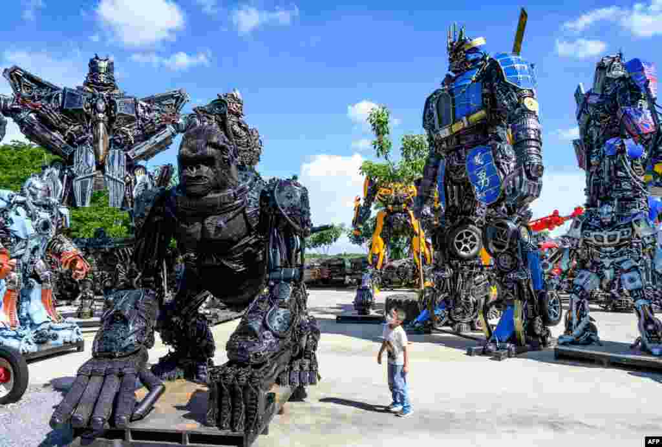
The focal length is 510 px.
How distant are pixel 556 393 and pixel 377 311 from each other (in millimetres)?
10145

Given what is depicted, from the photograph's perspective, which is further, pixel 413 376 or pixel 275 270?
pixel 413 376

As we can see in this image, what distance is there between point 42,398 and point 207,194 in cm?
322

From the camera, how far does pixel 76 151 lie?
10719mm

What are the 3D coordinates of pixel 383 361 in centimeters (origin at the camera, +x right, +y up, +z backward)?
(78, -208, -764)

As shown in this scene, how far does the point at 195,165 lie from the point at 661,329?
6809 millimetres

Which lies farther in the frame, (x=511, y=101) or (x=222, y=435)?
(x=511, y=101)

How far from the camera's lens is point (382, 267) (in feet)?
47.4

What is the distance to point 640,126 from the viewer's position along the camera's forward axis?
25.6ft

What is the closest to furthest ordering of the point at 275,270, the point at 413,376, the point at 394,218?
the point at 275,270
the point at 413,376
the point at 394,218

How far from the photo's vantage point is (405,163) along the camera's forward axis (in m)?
33.7

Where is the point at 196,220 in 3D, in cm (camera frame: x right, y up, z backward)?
(-117, 3, -440)

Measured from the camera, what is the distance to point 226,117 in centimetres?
538

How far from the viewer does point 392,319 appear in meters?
5.20

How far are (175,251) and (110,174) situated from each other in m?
6.02

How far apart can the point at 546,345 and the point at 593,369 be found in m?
1.75

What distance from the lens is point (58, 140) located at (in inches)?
422

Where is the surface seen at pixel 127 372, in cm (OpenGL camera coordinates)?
(-148, -109, -370)

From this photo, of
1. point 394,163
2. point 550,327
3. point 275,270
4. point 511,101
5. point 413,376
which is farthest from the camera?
point 394,163

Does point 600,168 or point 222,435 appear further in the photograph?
point 600,168

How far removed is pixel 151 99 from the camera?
12219mm

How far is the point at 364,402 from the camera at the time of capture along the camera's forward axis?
5340 mm

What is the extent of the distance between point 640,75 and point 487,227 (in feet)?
10.9
